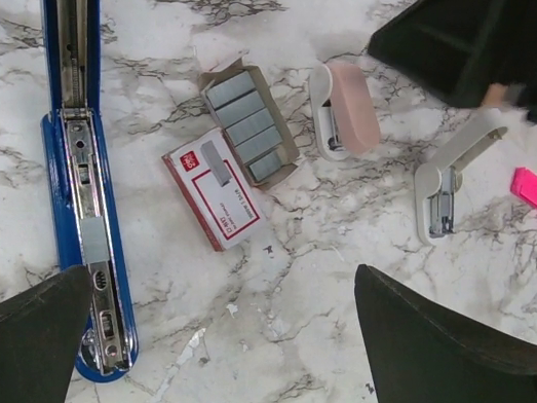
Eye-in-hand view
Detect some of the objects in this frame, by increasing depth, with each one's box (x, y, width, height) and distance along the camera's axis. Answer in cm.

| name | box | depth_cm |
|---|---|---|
| white red staple box | [162, 129, 103, 122] | 26.9 |
| pink white mini stapler | [309, 62, 72, 99] | 29.1 |
| white mini stapler | [414, 108, 93, 137] | 33.6 |

